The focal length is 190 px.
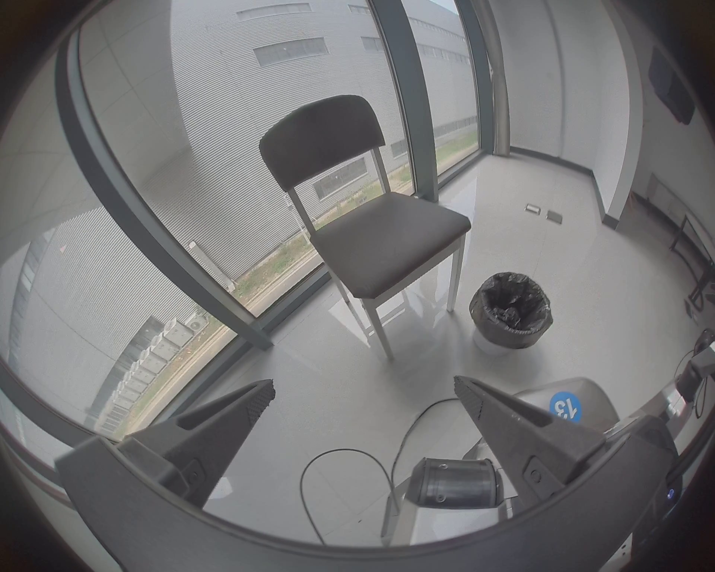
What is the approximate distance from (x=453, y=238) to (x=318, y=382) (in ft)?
2.335

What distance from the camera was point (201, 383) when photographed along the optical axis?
2.574 feet

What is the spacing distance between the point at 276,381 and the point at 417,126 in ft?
5.382

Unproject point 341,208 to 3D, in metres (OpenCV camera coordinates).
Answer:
(-0.090, -0.441, 1.032)

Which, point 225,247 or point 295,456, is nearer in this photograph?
point 295,456

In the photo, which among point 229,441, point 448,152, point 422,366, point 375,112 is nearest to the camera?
point 229,441

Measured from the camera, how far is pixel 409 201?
0.585 m

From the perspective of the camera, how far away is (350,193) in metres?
1.029

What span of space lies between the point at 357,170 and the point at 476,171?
139.9 centimetres

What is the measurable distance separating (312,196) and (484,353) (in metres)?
1.026

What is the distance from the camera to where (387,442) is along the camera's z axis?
53.4 centimetres

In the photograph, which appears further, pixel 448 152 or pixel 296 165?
pixel 448 152

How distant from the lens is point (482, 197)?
1244 mm

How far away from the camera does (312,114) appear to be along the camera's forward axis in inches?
16.81

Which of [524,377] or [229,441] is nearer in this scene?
[229,441]

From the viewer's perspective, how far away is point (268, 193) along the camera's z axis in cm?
75.9

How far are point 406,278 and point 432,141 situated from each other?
3.762ft

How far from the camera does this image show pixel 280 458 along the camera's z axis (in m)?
0.555

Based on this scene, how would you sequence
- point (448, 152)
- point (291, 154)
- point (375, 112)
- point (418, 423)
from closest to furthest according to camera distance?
point (291, 154), point (418, 423), point (375, 112), point (448, 152)

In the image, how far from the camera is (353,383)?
27.53 inches

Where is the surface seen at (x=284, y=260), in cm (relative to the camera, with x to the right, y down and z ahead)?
(-38.0, -13.7, 96.2)

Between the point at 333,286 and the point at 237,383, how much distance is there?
72.5cm

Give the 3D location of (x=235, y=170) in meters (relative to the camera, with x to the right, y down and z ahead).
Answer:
(-0.490, -0.470, 0.625)
